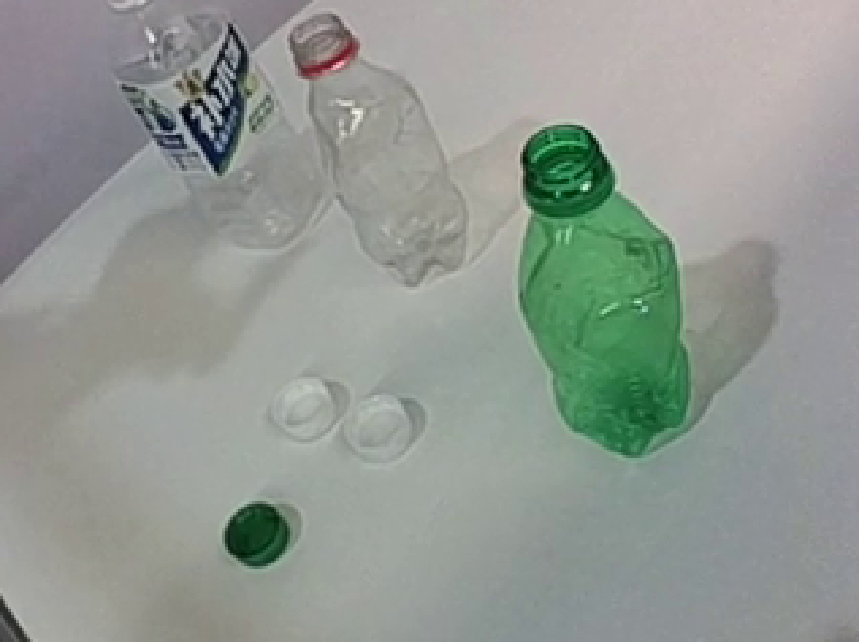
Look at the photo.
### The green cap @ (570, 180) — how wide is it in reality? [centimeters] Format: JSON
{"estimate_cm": 2.9}

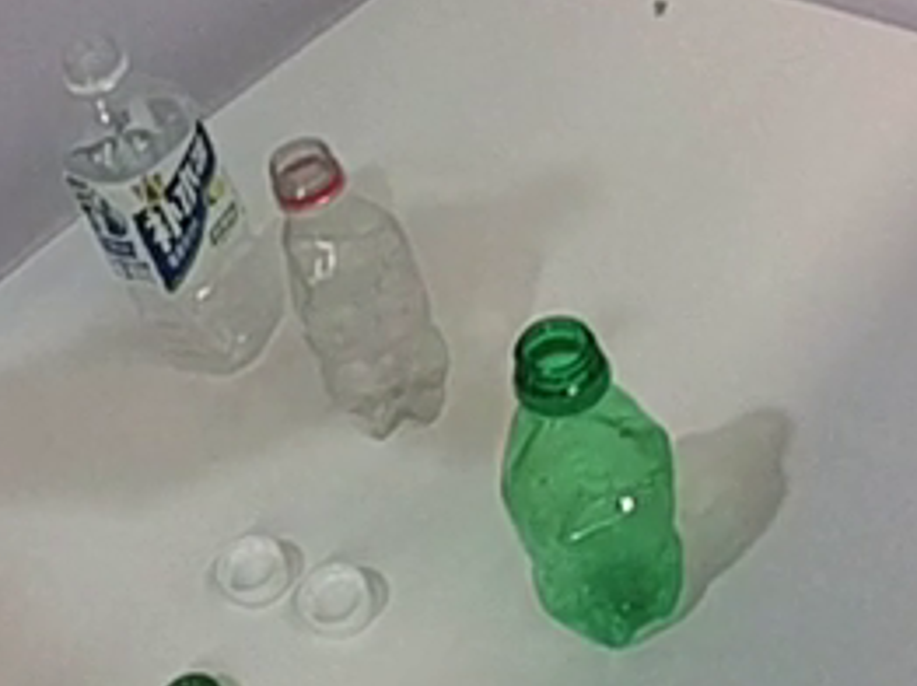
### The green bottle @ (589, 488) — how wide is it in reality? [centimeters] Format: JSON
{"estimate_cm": 6.0}

